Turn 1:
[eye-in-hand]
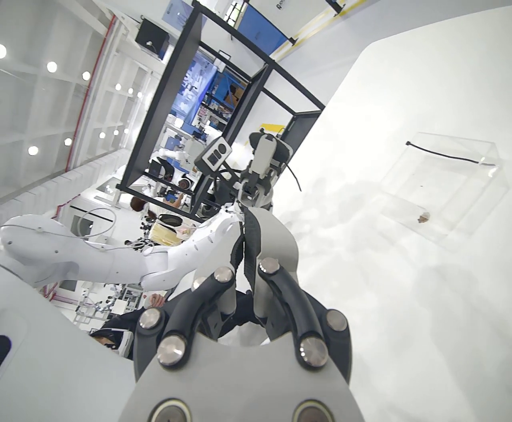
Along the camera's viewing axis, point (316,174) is 0.5 metres out.
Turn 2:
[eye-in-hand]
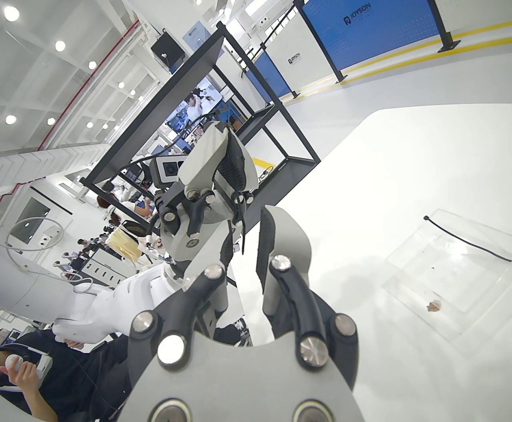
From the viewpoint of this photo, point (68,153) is 3.7 metres away.
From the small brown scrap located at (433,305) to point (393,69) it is 2.8 metres.
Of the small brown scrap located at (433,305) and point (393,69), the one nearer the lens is the small brown scrap located at (433,305).
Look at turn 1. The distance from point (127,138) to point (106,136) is 0.5 metres.
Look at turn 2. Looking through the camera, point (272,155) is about 2.5 metres away.
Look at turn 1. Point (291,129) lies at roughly 1.1 metres from the camera.
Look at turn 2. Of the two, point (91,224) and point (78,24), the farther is point (91,224).
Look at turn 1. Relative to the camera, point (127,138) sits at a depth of 4.8 metres.
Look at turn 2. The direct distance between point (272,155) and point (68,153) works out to 4.1 metres.
